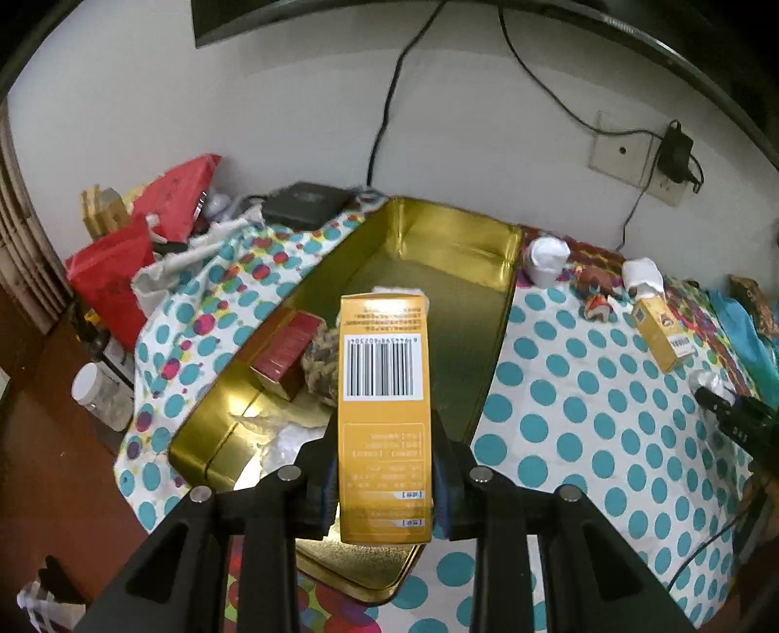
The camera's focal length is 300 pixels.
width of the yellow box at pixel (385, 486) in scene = 0.029m
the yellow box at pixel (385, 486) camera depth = 0.083m
